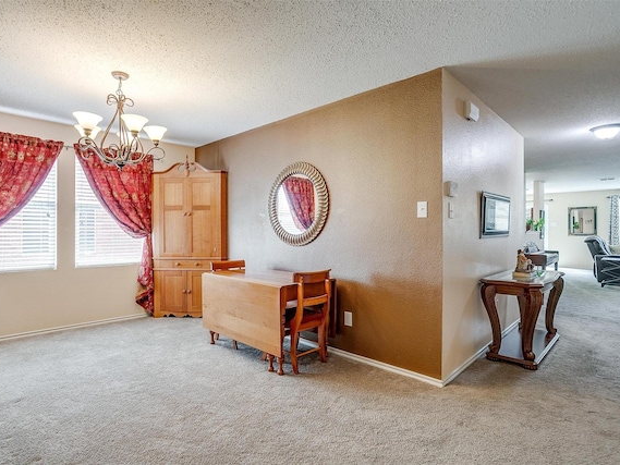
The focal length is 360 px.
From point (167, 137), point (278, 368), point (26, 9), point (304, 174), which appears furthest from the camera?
point (167, 137)

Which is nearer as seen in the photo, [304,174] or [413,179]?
[413,179]

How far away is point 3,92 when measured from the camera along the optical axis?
2960 mm

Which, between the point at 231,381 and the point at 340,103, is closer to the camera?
the point at 231,381

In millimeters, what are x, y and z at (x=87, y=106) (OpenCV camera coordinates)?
(-2091, -1188, 3312)

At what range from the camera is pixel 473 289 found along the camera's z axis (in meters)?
3.13

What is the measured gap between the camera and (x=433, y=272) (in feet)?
8.74

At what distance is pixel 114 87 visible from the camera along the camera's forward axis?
2.89 m

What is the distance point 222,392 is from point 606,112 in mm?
4240

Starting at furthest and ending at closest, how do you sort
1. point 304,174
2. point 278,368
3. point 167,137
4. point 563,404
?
point 167,137 > point 304,174 > point 278,368 > point 563,404

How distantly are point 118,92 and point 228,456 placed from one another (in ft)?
9.21

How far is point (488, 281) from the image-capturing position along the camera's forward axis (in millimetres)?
3097

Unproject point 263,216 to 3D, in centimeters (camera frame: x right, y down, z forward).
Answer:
(-54, -19, 409)

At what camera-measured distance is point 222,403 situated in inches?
90.8

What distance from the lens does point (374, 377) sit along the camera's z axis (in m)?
2.74

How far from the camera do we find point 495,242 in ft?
11.8

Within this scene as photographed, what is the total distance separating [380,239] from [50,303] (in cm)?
358

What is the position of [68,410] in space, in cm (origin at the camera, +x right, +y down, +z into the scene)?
(-150, 110, 219)

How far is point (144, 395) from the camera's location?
240 centimetres

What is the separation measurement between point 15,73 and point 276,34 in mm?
2045

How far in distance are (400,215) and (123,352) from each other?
108 inches

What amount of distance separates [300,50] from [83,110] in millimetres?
2391

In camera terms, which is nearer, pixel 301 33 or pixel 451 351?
pixel 301 33
